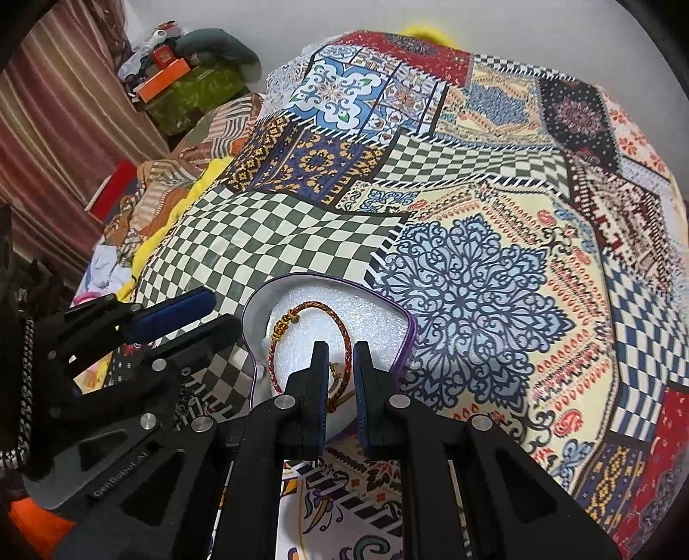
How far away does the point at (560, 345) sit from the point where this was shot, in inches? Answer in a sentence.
From where the picture was taken, the point at (560, 345) is about 4.0 inches away.
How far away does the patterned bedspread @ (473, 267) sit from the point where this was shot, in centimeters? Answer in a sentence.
The distance between the lens and the patterned bedspread @ (473, 267) is 15.3 centimeters.
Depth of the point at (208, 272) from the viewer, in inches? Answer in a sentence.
From the viewpoint of this photo, the point at (208, 272) is 8.6 inches away.
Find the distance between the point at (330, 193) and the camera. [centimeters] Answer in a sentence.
Relative to the camera, the point at (330, 193) sits at a depth of 25.5 centimeters.
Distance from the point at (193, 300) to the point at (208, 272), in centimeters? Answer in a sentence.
A straight line from the point at (208, 272) to the point at (193, 300) would be 9.1 centimeters long.
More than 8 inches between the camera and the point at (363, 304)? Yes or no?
No.
